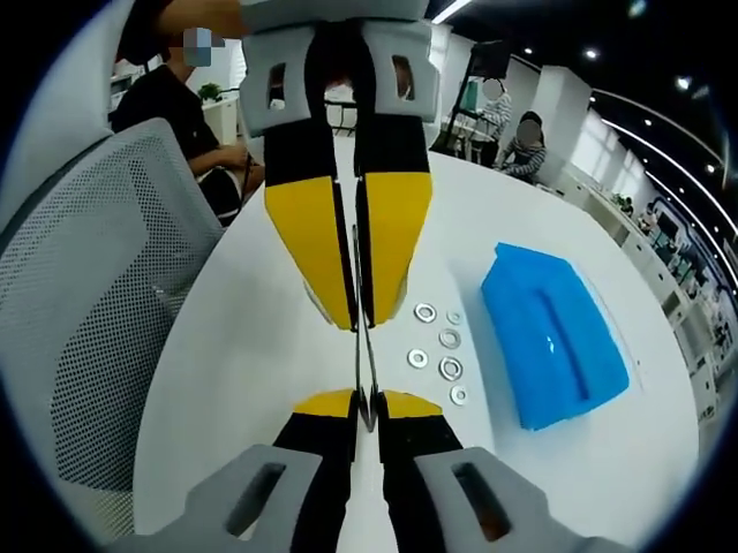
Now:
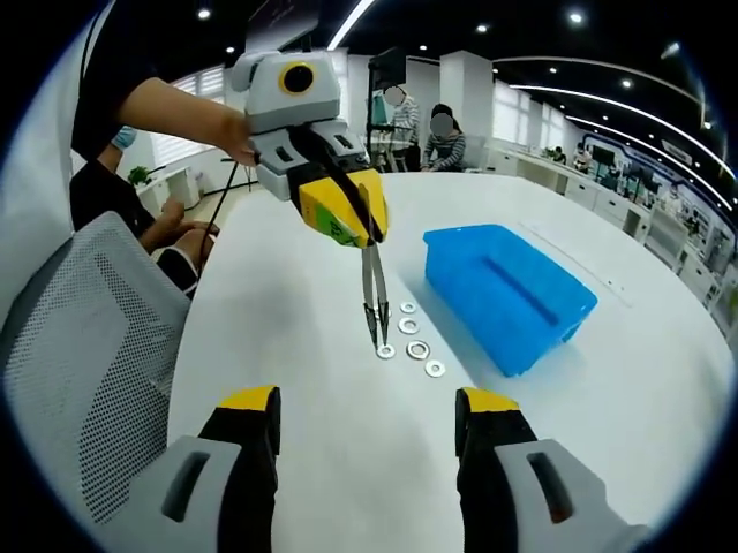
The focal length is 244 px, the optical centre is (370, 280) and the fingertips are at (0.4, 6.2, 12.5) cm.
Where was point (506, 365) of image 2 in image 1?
[527, 416]
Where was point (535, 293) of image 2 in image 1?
[576, 350]
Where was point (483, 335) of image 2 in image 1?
[519, 377]
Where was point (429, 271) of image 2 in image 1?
[487, 284]
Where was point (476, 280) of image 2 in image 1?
[529, 313]
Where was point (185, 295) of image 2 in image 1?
[218, 220]
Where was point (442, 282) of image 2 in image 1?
[496, 302]
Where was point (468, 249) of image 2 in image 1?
[532, 276]
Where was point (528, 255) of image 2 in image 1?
[585, 306]
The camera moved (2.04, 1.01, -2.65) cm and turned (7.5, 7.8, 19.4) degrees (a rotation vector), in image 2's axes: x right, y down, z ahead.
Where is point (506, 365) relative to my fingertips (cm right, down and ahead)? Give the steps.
Same point in image 1: (527, 416)
Lens distortion: too large to triangulate
Estimated depth ≈ 15.9 cm
Right of the camera ≈ 10.5 cm
Down from the camera ≈ 6.6 cm
From the fingertips = (right, down, depth) − fingertips = (10.5, 6.6, 15.9) − (0.4, 6.2, 12.5) = (10.1, 0.4, 3.4) cm
Is that point where the fingertips would close? no
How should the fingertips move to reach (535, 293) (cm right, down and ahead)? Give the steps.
Same point in image 1: (576, 350)
Lens distortion: too large to triangulate
Estimated depth ≈ 22.9 cm
Right of the camera ≈ 18.6 cm
Down from the camera ≈ 1.4 cm
From the fingertips = (right, down, depth) − fingertips = (18.6, 1.4, 22.9) − (0.4, 6.2, 12.5) = (18.2, -4.8, 10.4) cm
Is that point where the fingertips would close? no
